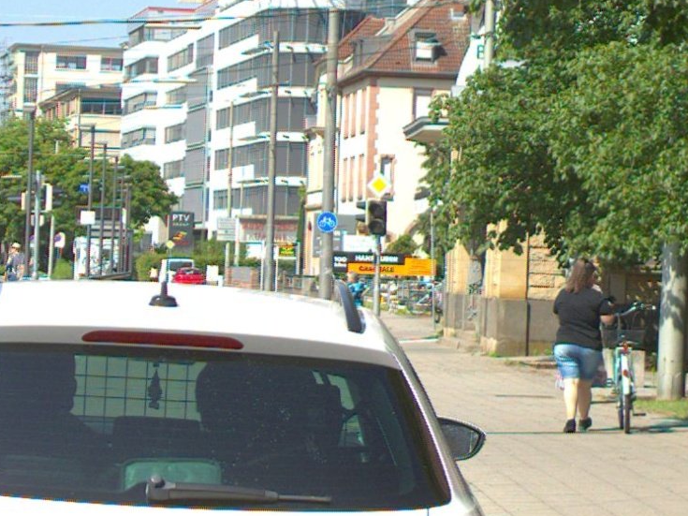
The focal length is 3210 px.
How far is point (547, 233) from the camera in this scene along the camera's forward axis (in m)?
52.5

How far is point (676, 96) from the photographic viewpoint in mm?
39246

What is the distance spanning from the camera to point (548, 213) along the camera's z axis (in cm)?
5243

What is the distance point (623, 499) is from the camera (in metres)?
20.3

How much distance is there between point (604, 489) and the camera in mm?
21216
